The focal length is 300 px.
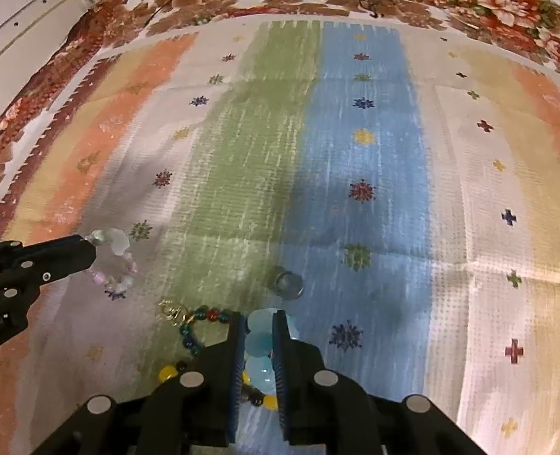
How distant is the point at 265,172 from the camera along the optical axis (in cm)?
26.6

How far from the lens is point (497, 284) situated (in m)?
0.188

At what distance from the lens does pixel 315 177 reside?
0.834 ft

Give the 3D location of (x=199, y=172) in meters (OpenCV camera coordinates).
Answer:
(-0.077, -0.054, 0.278)

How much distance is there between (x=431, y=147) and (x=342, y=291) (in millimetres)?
167

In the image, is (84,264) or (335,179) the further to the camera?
(335,179)

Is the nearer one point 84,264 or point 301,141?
point 84,264

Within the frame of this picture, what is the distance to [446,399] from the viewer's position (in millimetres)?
154

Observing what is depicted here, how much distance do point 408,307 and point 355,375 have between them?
0.060m

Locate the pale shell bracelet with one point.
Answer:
[114,261]

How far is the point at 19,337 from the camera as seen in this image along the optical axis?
0.206 meters

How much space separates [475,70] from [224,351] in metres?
0.468

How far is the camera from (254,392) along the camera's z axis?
0.178 metres

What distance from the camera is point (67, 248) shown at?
13.9cm

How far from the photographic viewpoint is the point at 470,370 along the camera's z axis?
161mm

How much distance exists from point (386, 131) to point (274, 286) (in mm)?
183

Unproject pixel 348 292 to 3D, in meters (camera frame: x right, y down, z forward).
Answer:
(0.049, 0.045, 0.204)

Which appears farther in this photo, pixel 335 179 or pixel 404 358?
pixel 335 179
